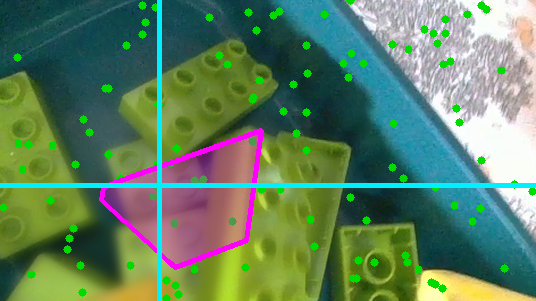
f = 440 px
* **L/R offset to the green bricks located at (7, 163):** left: 104 millimetres
